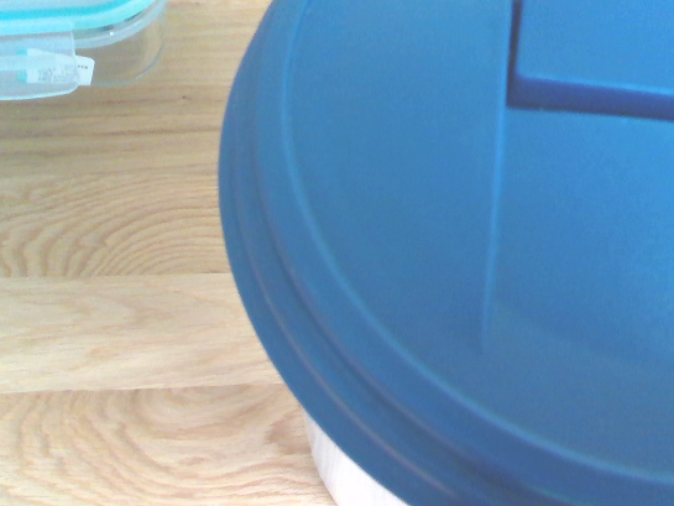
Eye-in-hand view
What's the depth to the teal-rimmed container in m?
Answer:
Roughly 0.308 m from the viewpoint.
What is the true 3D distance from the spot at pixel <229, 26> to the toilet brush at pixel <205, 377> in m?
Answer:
I can't see the toilet brush here.
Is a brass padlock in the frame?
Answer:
Nope.
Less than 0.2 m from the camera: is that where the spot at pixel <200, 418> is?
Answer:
Nope.
